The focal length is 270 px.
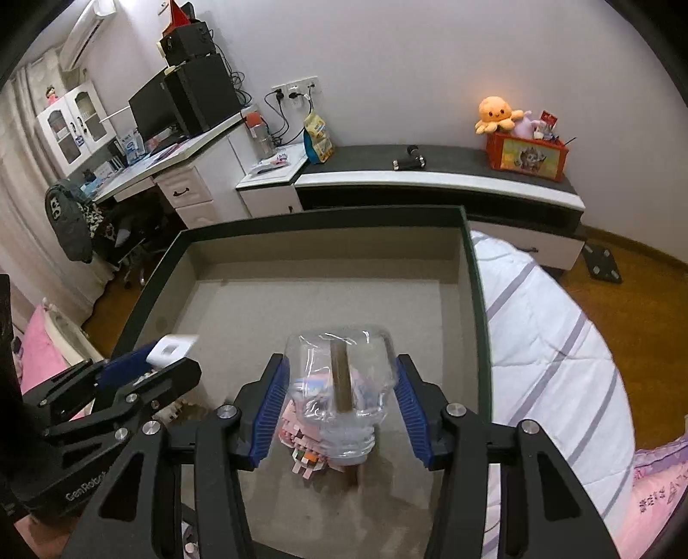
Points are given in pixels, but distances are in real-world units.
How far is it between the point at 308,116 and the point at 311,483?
4.122ft

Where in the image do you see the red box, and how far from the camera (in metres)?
(527, 156), 0.715 metres

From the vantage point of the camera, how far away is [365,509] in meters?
0.12

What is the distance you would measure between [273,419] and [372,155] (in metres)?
1.17

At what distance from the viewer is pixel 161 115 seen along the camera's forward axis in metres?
1.00

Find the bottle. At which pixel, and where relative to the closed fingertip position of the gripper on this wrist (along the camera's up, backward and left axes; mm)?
(340, 387), offset (3, 37, 1)

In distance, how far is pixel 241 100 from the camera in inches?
40.53

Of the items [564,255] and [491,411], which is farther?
[564,255]

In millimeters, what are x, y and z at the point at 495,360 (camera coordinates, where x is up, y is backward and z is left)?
(-45, -156, -107)

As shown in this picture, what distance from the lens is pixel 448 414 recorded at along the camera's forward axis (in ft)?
0.24

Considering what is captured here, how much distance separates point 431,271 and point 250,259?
0.571 feet

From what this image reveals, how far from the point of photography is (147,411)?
92 mm

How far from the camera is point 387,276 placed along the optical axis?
8.61 inches

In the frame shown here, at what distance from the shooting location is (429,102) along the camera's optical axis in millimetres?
863

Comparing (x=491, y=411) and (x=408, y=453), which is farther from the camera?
(x=408, y=453)

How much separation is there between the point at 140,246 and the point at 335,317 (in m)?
1.99

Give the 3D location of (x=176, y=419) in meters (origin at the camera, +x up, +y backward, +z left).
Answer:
(-0.103, -0.172, 0.136)

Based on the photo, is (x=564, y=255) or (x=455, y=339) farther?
(x=564, y=255)

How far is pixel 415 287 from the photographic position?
0.679 feet
